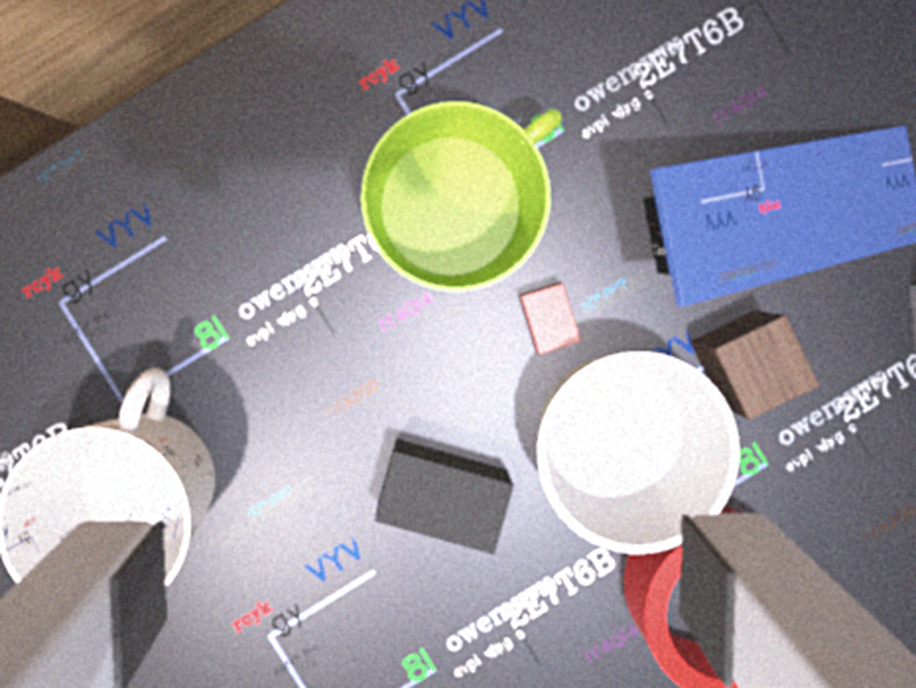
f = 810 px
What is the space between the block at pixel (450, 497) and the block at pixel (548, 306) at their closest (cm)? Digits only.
7.5
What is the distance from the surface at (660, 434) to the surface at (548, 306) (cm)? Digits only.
10.9
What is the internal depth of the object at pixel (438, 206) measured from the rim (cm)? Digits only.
7.7
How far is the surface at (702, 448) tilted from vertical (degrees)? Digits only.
9
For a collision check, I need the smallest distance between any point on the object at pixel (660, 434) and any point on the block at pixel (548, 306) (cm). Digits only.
1.3
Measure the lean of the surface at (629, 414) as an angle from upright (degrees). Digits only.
90
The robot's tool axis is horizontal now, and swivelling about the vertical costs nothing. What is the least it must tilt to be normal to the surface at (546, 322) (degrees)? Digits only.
90
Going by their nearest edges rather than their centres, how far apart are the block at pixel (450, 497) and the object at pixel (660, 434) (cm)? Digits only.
1.8
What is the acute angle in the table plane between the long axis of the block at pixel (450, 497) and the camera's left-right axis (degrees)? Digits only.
16
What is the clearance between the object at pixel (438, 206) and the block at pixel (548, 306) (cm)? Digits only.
2.4
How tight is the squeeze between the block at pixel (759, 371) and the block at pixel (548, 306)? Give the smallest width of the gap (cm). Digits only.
7.0
